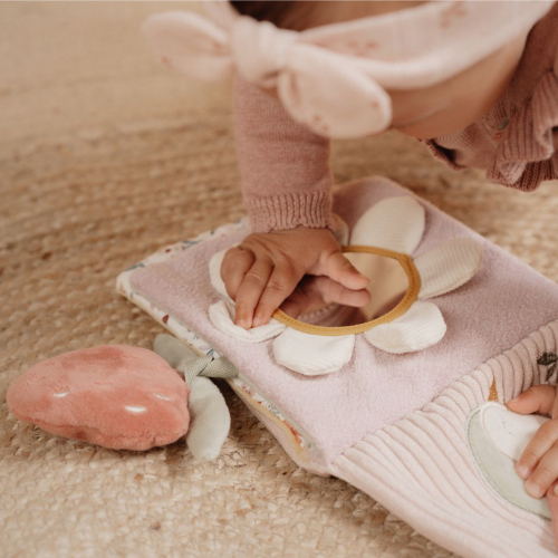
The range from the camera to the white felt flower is 0.572 m.
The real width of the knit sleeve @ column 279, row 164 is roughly 0.060 m.
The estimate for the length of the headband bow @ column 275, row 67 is 0.115 m.
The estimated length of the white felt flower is 0.150 m.
